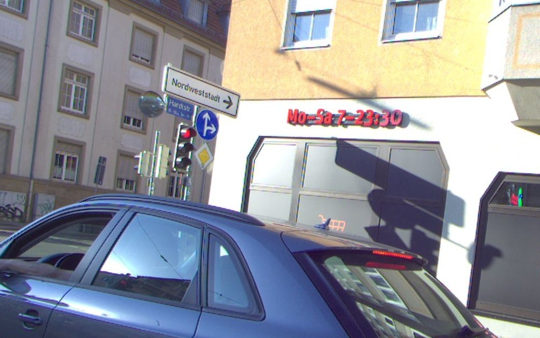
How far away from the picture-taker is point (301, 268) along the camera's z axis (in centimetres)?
205

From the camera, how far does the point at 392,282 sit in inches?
98.7

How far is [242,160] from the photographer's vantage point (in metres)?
12.7

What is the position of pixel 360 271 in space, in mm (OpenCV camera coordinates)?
(402, 440, 2321)

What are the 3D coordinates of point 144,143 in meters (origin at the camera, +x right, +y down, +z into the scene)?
(-6.75, -1.24, 31.66)

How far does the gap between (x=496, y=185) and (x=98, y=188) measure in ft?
79.7

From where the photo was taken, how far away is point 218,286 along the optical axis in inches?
140

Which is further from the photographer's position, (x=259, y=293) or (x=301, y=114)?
(x=301, y=114)

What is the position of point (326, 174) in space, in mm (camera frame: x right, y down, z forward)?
(1209, 98, 11258)

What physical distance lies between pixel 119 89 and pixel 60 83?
9.95 ft

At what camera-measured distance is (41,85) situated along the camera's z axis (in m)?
27.6

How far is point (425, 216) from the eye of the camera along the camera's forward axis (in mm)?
9673

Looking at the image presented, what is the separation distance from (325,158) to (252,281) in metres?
8.21

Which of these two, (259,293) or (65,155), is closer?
(259,293)

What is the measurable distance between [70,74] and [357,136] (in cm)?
2158

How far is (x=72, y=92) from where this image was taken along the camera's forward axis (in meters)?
29.0

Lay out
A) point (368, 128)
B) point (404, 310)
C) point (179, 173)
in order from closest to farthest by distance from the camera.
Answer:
1. point (404, 310)
2. point (368, 128)
3. point (179, 173)

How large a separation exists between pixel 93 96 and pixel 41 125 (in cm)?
302

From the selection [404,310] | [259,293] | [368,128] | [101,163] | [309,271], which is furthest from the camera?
[101,163]

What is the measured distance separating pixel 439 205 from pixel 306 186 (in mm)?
3113

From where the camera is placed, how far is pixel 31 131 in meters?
27.2

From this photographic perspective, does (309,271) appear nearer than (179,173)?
Yes

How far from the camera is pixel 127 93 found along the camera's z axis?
102 ft
